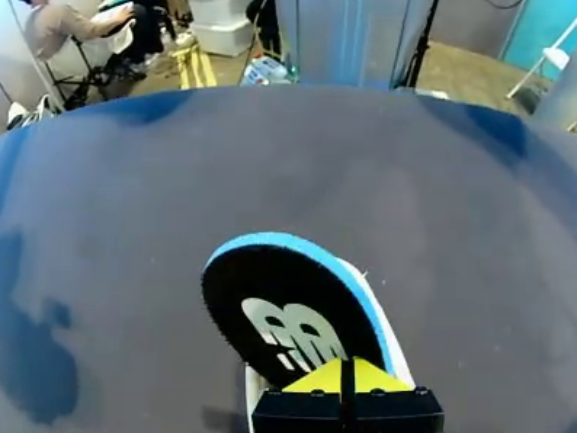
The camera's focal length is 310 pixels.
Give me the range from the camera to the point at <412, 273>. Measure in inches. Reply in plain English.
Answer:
I'd estimate 9 in.
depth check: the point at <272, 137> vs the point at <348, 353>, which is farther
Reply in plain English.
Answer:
The point at <272, 137>.
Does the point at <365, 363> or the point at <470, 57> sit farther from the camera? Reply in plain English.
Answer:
The point at <470, 57>, by depth.
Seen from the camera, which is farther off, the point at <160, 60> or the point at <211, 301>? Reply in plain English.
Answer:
The point at <160, 60> is more distant.
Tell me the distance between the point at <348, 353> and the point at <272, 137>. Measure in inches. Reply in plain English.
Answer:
Roughly 10 in.
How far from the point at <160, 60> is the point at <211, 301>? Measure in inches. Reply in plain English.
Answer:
Somewhere around 92 in.
